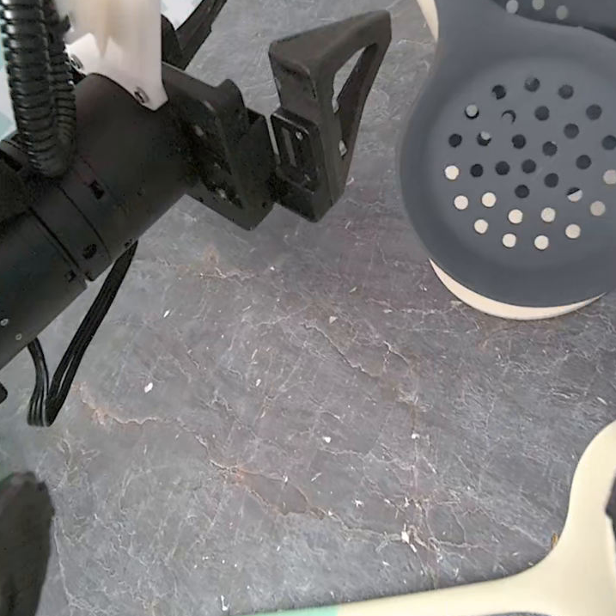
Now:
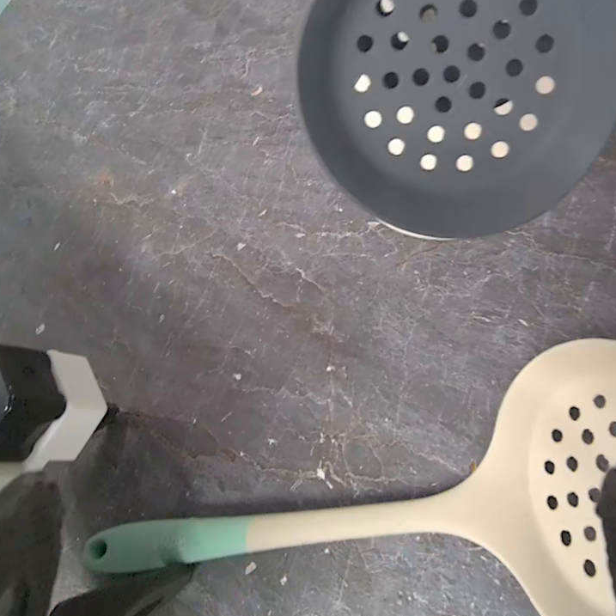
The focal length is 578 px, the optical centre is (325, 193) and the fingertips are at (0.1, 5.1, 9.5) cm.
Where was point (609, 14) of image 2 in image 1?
out of view
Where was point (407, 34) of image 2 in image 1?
[490, 133]
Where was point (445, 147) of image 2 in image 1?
[524, 227]
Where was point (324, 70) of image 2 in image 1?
[419, 161]
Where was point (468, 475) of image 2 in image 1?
[550, 548]
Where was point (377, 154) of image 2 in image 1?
[464, 232]
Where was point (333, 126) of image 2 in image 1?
[427, 207]
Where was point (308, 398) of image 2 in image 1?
[394, 463]
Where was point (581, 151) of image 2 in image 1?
out of view
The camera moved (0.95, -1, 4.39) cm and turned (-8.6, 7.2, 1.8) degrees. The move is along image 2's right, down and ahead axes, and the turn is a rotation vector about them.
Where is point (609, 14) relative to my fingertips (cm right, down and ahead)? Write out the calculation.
Match in image 1: out of view, so can't triangulate
Depth ≈ 17.0 cm
Right of the camera ≈ 8.4 cm
Down from the camera ≈ -4.9 cm
Offset = (right, down, depth) - fingertips = (8.4, -4.9, 17.0) - (0.1, 5.1, 9.5) = (8.3, -10.0, 7.5) cm
Would the fingertips close on that exact spot? no
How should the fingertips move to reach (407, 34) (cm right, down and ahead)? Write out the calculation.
Match in image 1: (490, 133)
Lens distortion: small, but non-square pixels can throw off triangulation
Depth ≈ 19.0 cm
Right of the camera ≈ 2.7 cm
Down from the camera ≈ -4.9 cm
Offset = (right, down, depth) - fingertips = (2.7, -4.9, 19.0) - (0.1, 5.1, 9.5) = (2.6, -10.0, 9.5) cm
Would the fingertips close on that exact spot? no
